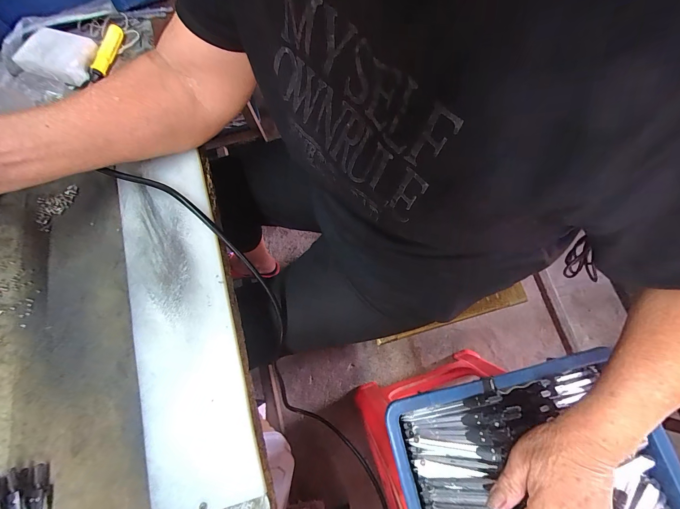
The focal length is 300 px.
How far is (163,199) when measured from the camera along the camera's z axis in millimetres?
325

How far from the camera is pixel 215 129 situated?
0.324 metres

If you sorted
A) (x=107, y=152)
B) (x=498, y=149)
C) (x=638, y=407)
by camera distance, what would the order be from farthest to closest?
(x=107, y=152)
(x=638, y=407)
(x=498, y=149)

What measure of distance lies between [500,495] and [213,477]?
25.7 cm

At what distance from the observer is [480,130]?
0.520ft

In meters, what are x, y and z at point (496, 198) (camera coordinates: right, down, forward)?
(0.087, -0.031, 0.169)

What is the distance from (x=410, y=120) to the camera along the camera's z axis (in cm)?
18.9

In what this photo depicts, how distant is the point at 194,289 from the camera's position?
297mm

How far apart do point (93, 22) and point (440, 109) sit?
0.484 m

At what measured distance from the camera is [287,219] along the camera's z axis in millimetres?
497

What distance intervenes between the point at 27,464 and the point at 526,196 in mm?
443

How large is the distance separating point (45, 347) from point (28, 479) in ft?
0.360

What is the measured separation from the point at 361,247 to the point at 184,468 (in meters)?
0.260

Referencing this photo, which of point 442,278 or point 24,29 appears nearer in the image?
point 442,278

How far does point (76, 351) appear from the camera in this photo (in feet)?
0.968

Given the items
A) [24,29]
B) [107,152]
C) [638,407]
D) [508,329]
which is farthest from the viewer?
[508,329]

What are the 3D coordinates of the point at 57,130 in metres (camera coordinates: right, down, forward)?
(-0.237, -0.105, 0.255)

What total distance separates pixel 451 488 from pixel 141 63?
1.712 ft

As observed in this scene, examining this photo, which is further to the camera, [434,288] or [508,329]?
[508,329]

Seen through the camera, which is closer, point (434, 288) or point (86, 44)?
point (434, 288)

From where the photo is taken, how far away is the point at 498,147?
15.6cm

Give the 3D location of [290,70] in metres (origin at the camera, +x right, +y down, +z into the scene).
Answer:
(-0.040, -0.151, 0.249)

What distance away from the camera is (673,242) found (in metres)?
0.178
